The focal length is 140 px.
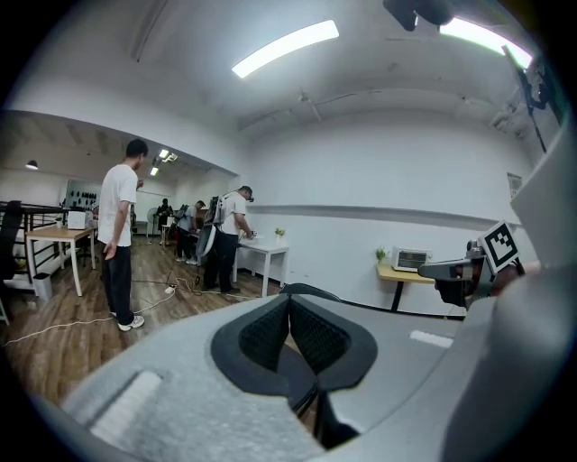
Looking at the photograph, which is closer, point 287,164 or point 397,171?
point 397,171

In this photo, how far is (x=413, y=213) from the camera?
1470 millimetres

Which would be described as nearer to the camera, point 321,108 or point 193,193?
point 321,108

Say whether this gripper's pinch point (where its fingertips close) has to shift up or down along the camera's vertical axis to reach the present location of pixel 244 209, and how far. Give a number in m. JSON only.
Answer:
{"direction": "up", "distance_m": 0.328}

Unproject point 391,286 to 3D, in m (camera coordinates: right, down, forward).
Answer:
(1.452, 0.805, 1.556)

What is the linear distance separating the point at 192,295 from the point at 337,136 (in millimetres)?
3331

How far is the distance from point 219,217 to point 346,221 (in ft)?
5.91

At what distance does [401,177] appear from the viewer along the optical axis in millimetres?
1476

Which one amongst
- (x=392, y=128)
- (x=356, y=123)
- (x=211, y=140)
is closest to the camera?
(x=392, y=128)

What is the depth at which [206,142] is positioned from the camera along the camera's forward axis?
203.5 cm

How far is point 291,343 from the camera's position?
1.07 meters

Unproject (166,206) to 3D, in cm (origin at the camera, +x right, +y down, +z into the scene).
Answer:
(-443.1, -83.9, 395.2)

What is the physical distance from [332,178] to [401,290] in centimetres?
179.9

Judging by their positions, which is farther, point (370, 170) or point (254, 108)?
point (254, 108)

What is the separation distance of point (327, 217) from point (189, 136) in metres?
2.71

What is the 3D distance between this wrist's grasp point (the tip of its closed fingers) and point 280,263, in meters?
2.44

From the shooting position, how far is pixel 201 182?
13.827ft

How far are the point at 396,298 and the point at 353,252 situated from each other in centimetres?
83.9

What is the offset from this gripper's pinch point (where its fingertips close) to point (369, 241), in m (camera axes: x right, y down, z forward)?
(1.145, 0.120, 1.656)

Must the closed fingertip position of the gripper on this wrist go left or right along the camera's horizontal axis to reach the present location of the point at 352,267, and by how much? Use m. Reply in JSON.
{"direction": "right", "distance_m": 0.938}

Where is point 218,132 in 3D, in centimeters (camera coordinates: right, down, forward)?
(-136.7, -191.4, 217.7)

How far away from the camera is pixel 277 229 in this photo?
8.056ft

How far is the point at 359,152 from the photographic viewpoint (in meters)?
1.76

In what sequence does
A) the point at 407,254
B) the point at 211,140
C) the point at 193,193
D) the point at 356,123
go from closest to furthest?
the point at 407,254, the point at 356,123, the point at 211,140, the point at 193,193

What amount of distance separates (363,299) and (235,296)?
1.92m

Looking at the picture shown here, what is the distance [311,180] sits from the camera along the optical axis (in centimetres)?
214.0

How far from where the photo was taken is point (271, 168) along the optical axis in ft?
8.42
